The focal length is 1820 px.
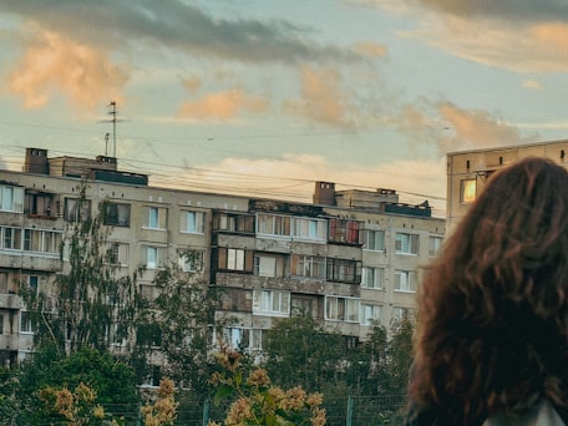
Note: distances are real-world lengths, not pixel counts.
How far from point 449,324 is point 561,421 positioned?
1.11ft

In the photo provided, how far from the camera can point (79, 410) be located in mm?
9798

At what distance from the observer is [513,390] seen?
3.66 m

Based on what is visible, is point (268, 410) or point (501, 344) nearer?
point (501, 344)

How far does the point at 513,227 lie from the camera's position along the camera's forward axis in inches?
147

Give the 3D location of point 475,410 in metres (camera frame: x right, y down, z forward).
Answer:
(0.39, 0.40, 3.72)

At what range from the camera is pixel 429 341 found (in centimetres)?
384

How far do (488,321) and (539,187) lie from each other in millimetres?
299

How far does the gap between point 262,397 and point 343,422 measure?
42.7 feet

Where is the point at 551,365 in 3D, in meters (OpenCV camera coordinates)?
(0.54, 0.31, 3.66)

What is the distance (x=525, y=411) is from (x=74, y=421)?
6.06m

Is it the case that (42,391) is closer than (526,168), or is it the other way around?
(526,168)

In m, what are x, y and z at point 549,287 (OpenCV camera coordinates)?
(0.54, 0.15, 3.69)

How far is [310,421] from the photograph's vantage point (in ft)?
35.3

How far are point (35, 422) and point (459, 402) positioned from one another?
6085 mm

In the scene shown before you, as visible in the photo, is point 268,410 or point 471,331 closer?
point 471,331

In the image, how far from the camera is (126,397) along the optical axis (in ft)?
212

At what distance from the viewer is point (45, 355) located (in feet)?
254

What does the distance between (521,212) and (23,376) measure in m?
63.2

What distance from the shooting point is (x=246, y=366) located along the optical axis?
38.3 ft

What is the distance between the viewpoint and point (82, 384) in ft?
32.9
